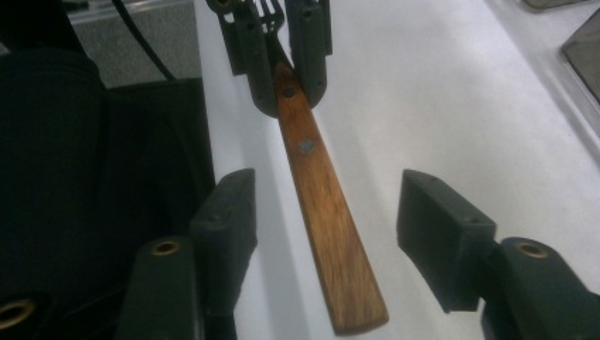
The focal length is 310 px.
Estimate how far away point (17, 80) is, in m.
0.188
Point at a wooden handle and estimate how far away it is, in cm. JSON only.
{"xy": [357, 308], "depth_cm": 8.5}
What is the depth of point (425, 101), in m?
0.197
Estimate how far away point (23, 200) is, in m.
0.163
